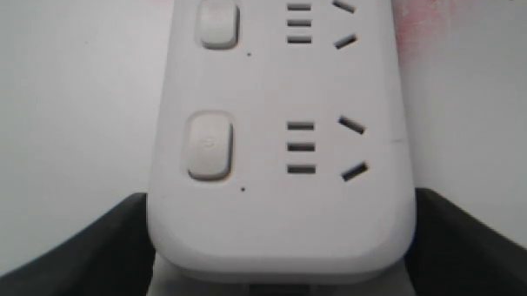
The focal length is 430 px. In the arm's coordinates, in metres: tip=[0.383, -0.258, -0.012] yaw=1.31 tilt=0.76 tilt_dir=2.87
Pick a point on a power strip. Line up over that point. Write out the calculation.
Power strip: at (287, 224)
Spot straight below the gripper: (282, 240)
Error right in the image ≈ 0.000 m
Error up in the image ≈ 0.000 m
Image right, in the arm's axes = (cos(yaw), sin(yaw)) = (cos(1.31), sin(1.31)) = (0.258, 0.966)
Image up, in the arm's axes = (-sin(yaw), cos(yaw)) = (-0.966, 0.258)
Move = error right × image right + error up × image up = 0.000 × (0.258, 0.966) + 0.000 × (-0.966, 0.258) = (0.000, 0.000) m
Target = tip + move = (0.383, -0.258) + (0.000, 0.000) = (0.383, -0.258) m
Distance to move = √(0.000² + 0.000²) = 0.000 m
Lined up to begin with (within 0.02 m)? 0.000 < 0.02, so yes
